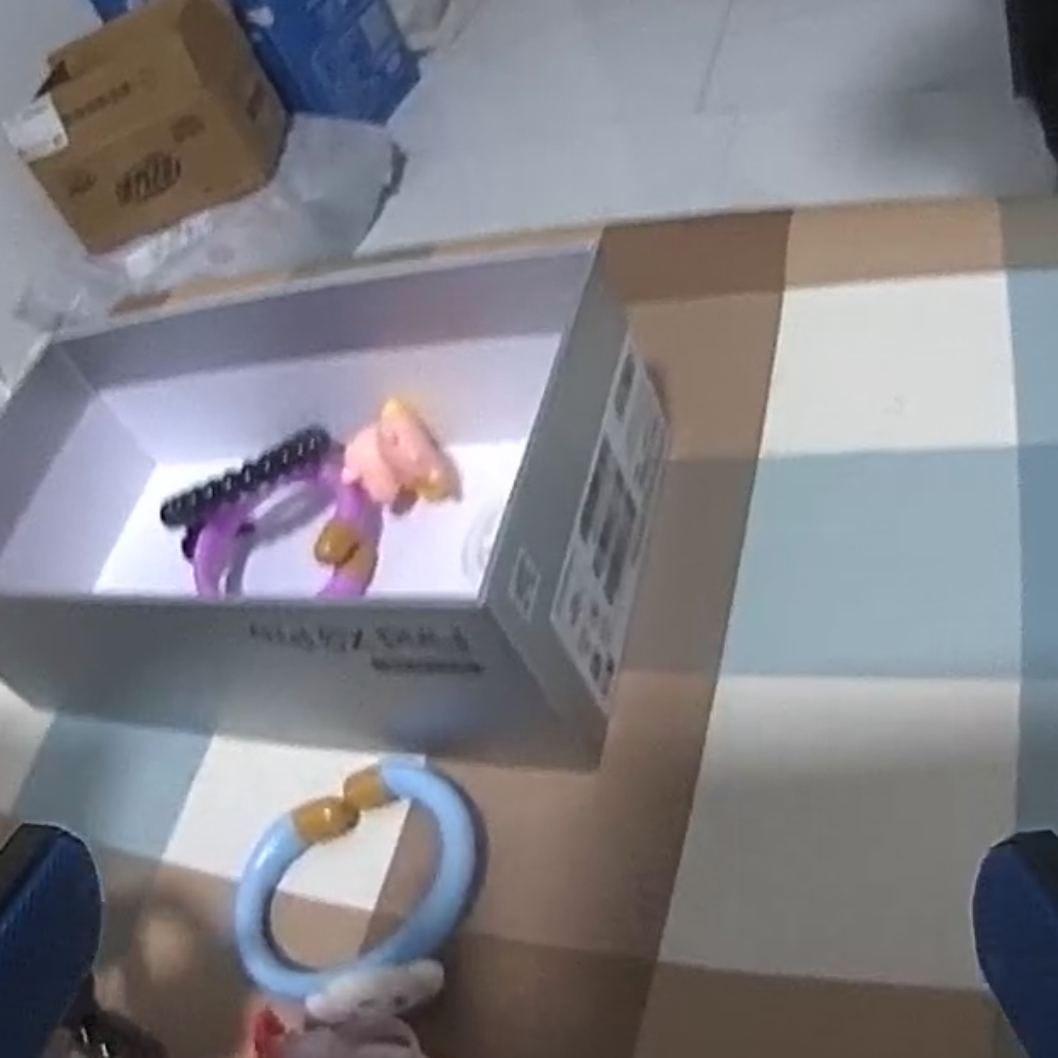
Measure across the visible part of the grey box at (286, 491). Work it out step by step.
True size ~ 11.3 cm
Edges: (262, 735), (307, 279)
Size in the image = sqrt((307 - 262)**2 + (735 - 279)**2) = 458 px
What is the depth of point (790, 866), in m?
0.185
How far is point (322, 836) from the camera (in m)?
0.220
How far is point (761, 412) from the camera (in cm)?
25.9
